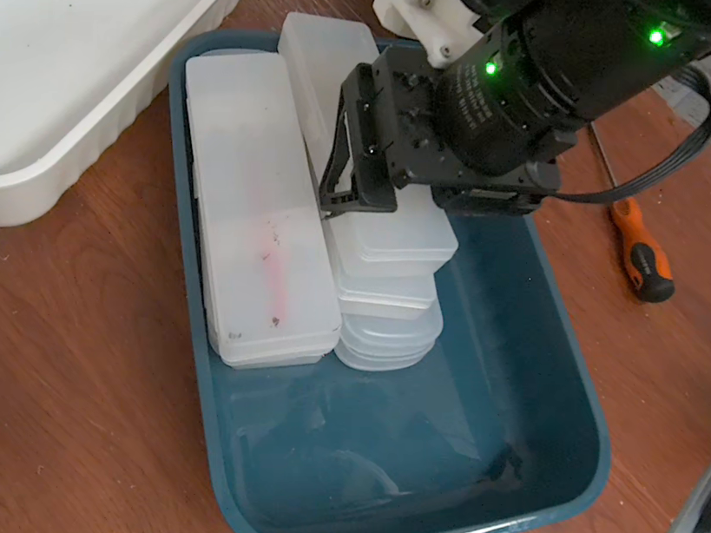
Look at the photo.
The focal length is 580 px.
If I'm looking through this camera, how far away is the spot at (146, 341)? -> The camera is 38.4 centimetres from the spot at (146, 341).
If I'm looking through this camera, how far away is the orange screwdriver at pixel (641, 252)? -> The camera is 53.7 centimetres from the orange screwdriver at pixel (641, 252).
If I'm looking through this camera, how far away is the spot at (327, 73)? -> The camera is 40.0 centimetres from the spot at (327, 73).
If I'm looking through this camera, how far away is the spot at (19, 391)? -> The camera is 34.8 centimetres from the spot at (19, 391).
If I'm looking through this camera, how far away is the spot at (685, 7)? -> The camera is 21.4 centimetres from the spot at (685, 7).
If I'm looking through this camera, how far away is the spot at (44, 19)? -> The camera is 46.0 centimetres from the spot at (44, 19).
